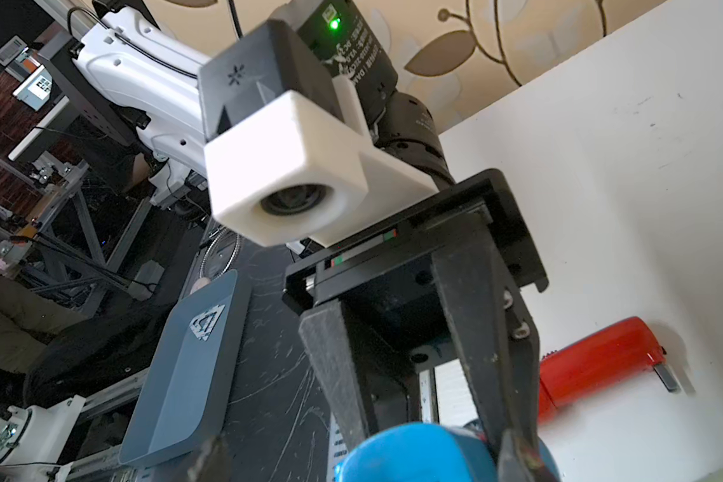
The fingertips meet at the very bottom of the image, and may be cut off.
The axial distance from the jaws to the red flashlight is 7.2 inches.
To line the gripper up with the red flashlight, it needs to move 7.6 inches right.
